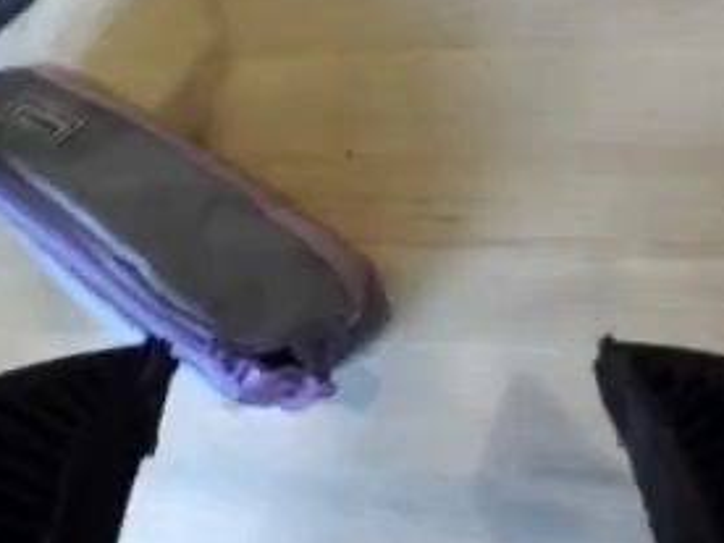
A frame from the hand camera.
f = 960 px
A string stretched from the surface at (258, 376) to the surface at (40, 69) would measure 19.9 cm.
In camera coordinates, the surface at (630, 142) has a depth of 38.5 cm.
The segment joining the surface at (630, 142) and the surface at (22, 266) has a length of 30.7 cm.
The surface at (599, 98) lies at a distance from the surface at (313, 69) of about 13.3 cm.
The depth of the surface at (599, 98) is 39.2 cm.
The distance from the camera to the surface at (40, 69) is 44.4 cm.
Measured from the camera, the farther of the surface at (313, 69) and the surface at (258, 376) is the surface at (313, 69).
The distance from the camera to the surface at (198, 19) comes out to 47.5 cm.
